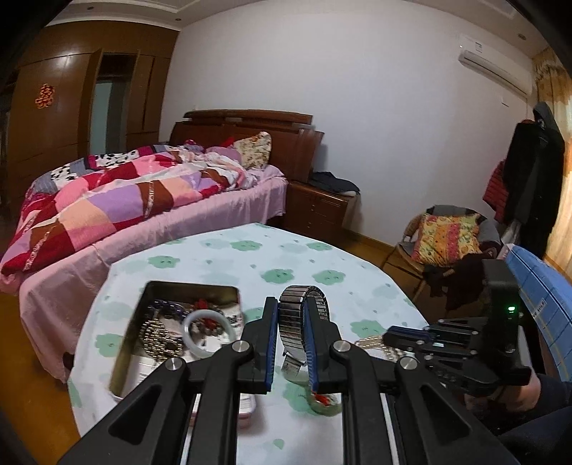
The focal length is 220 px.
The vector from the surface at (311, 299) to the surface at (341, 221) has a length of 5 feet.
The distance between the lens and the surface at (180, 137) is 7 feet.
The camera is separated from the surface at (300, 216) by 6 feet.
The surface at (134, 346) and the surface at (288, 60) are 8 feet apart.
From where the picture was taken, the surface at (341, 221) is about 5 feet away.
In this image, the depth of the surface at (235, 118) is roughly 7 feet.
